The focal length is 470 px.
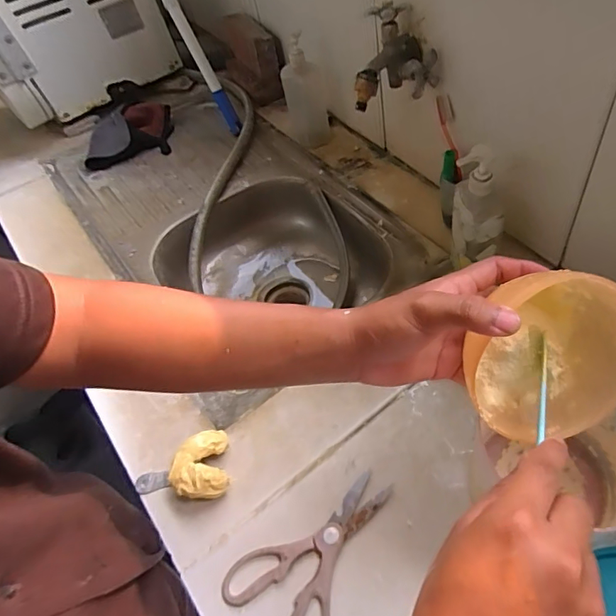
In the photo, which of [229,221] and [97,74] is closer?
[229,221]

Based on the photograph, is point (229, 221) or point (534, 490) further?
point (229, 221)

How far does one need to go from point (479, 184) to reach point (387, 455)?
34.6 cm

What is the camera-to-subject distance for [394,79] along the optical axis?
65.6 cm

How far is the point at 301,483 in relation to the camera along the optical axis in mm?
528

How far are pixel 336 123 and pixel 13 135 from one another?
0.70m

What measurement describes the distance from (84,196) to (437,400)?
75.0 centimetres

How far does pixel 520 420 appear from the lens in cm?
31.2

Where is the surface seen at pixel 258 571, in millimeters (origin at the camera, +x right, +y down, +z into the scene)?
(-43, 265, 479)

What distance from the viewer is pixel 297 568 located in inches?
18.60

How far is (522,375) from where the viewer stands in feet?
1.07

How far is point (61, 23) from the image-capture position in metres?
0.97

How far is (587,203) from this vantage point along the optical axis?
1.744 ft

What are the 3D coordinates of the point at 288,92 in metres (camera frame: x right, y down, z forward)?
(-0.024, -0.394, 0.887)

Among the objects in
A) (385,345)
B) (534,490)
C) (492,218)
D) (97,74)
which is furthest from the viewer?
(97,74)

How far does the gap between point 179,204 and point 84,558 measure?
25.19 inches

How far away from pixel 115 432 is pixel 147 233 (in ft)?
1.22

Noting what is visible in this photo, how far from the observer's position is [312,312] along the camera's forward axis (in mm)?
335

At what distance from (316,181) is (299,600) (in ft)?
2.15

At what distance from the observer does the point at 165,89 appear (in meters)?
1.13

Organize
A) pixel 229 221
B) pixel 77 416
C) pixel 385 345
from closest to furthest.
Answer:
pixel 385 345 < pixel 229 221 < pixel 77 416

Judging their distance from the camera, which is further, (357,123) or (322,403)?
(357,123)

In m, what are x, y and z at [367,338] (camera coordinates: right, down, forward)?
(0.042, 0.021, 0.307)
